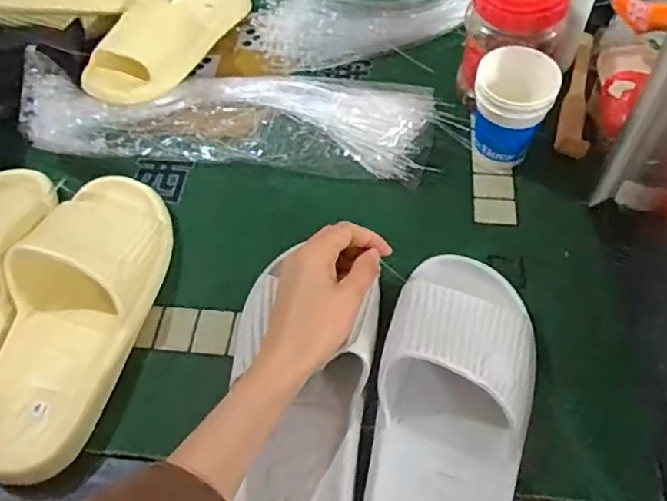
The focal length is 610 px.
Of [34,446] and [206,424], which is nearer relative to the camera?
[206,424]

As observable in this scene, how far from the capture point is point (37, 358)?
1.589 ft

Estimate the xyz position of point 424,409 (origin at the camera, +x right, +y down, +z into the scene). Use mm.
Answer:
(66, 114, 439)

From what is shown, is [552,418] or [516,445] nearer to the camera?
[516,445]

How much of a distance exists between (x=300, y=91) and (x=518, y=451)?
39.1 centimetres

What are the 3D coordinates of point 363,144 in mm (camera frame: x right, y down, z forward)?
(29, -103, 582)

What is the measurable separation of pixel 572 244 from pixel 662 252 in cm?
7.3

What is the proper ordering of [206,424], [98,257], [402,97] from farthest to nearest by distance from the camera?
[402,97] > [98,257] > [206,424]

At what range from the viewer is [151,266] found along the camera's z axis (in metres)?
0.524

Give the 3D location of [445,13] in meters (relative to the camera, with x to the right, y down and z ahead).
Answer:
(0.139, -0.296, 0.737)

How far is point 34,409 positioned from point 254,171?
0.920 feet

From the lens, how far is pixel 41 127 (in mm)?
603

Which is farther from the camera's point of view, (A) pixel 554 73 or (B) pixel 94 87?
(B) pixel 94 87

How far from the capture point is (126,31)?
2.216 ft

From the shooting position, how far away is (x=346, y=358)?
0.448 meters

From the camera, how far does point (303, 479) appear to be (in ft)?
1.399

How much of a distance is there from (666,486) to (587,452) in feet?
0.175

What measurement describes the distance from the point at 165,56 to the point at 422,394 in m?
0.440

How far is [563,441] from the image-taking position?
459 millimetres

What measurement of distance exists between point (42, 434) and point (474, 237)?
1.274 ft

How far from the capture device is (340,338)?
0.428 meters

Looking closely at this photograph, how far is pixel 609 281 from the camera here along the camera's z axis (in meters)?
0.514

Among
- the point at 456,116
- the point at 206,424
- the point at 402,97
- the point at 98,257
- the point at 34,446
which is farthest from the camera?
the point at 456,116
